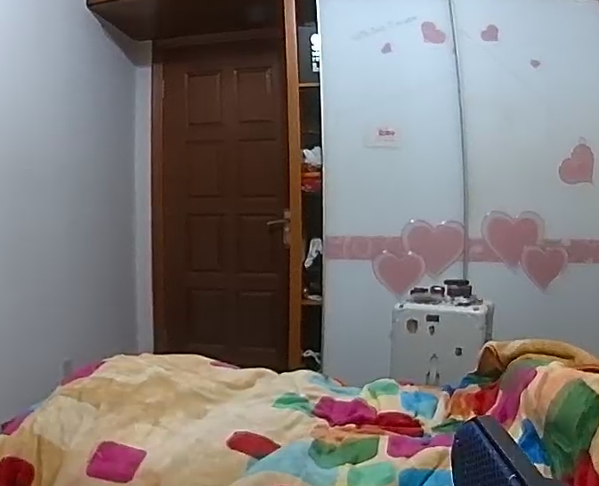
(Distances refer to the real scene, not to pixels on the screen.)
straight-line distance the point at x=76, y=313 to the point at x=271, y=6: 1.8 m
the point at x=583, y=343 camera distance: 2.1 m
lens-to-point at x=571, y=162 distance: 2.2 m
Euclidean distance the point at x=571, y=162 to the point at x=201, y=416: 1.9 m
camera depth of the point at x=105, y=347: 2.7 m
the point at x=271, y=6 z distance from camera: 2.6 m
